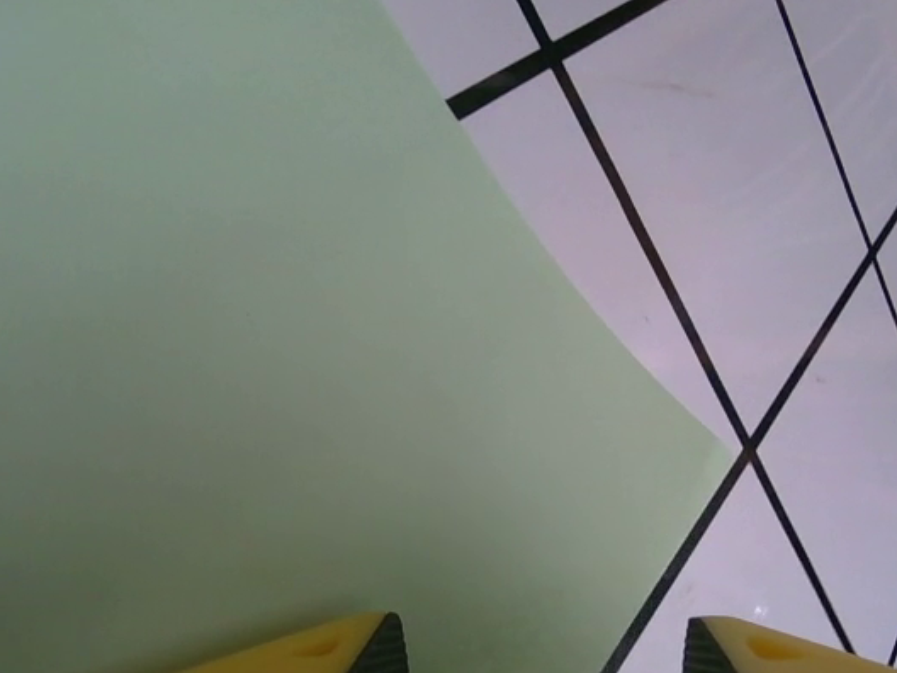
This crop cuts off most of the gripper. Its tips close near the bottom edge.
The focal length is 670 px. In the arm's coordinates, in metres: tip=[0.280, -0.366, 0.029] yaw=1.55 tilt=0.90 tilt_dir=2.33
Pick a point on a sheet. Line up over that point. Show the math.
Sheet: pixel (250, 330)
Where the gripper would land: (461, 623)
Offset right in the image ≈ -0.036 m
Offset up in the image ≈ 0.043 m
Image right, in the arm's axes = (cos(yaw), sin(yaw)) = (cos(1.55), sin(1.55)) = (0.021, 1.000)
Image up, in the arm's axes = (-sin(yaw), cos(yaw)) = (-1.000, 0.021)
Move = offset right × image right + offset up × image up = -0.036 × (0.021, 1.000) + 0.043 × (-1.000, 0.021) = (-0.044, -0.035) m
Target = tip + move = (0.280, -0.366) + (-0.044, -0.035) = (0.236, -0.401) m
Length of the move = √((-0.044)² + (-0.035)²) = 0.056 m
Lined up to begin with (within 0.02 m)? 0.056 ≥ 0.02, so no
